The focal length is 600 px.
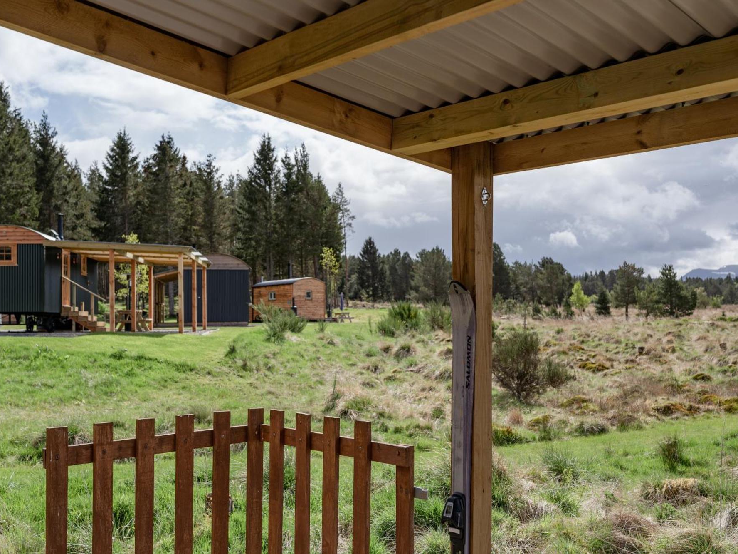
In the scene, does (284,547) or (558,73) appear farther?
(284,547)

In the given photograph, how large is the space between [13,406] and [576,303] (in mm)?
25567

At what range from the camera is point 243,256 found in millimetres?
34395

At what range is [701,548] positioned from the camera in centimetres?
412

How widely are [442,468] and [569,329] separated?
13.8 metres

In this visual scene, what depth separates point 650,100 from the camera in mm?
2334

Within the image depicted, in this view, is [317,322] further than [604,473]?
Yes

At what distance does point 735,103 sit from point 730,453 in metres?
4.97

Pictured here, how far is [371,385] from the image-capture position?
35.8 ft

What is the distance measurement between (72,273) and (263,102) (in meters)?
16.2

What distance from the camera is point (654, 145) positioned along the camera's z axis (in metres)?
3.00

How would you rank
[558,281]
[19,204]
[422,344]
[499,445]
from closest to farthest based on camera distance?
[499,445]
[422,344]
[19,204]
[558,281]

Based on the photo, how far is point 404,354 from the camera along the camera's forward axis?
13.6m

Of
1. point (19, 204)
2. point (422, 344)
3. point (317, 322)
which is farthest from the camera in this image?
point (19, 204)

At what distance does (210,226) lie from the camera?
33767 mm

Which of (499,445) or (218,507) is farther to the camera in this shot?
(499,445)

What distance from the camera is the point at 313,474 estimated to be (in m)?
5.93

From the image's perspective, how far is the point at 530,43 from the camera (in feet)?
7.68

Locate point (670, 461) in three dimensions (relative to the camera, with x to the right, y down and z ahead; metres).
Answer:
(3.13, 1.92, 6.35)

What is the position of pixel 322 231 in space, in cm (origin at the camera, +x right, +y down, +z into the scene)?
(-267, -264, 3489)

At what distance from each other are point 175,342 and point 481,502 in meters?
11.6

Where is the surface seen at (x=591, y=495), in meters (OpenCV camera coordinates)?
(1.95, 1.91, 5.34)

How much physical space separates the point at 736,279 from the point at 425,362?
34.6 m
